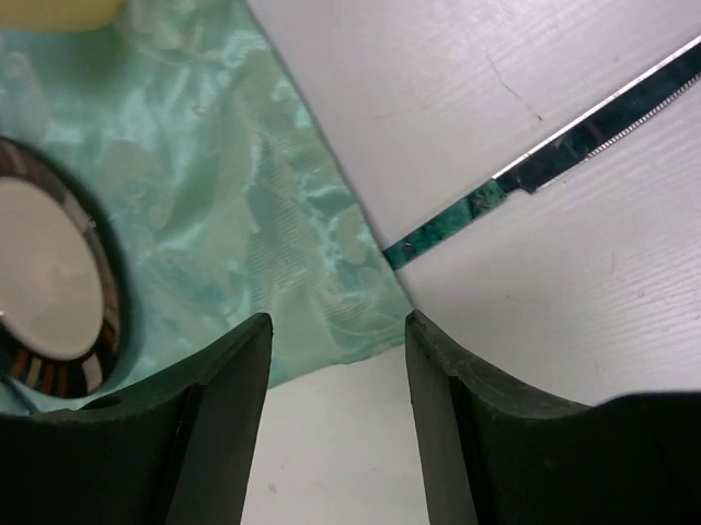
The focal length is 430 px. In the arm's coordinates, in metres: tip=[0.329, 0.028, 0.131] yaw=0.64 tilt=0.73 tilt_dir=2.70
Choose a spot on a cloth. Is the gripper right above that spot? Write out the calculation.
Cloth: pixel (169, 108)
Spot straight below the gripper: (415, 257)
Gap right in the image: about -0.156 m
Gap up in the image: about 0.086 m
Image right, in the arm's axes = (cos(yaw), sin(yaw)) = (cos(0.64), sin(0.64)) = (0.802, 0.597)
Image up, in the arm's axes = (-sin(yaw), cos(yaw)) = (-0.597, 0.802)
Move = gap right * image right + gap up * image up = -0.156 * (0.802, 0.597) + 0.086 * (-0.597, 0.802) = (-0.176, -0.024) m
Target = tip + move = (0.329, 0.028) + (-0.176, -0.024) = (0.153, 0.004) m
Distance to move = sqrt((-0.176)^2 + (-0.024)^2) = 0.178 m
Lined up (within 0.02 m)? 0.178 >= 0.02, so no
